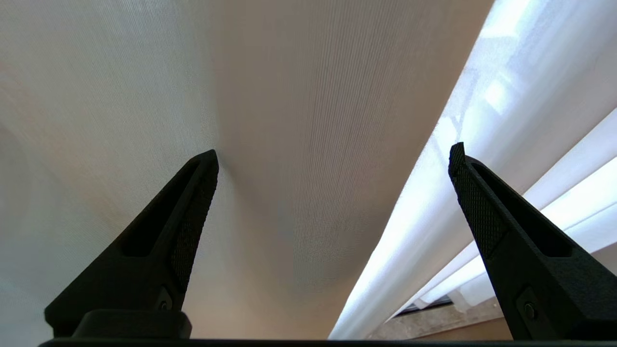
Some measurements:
**Question:** What's the camera's distance to point (430, 304) in feet?
**Answer:** 4.1 ft

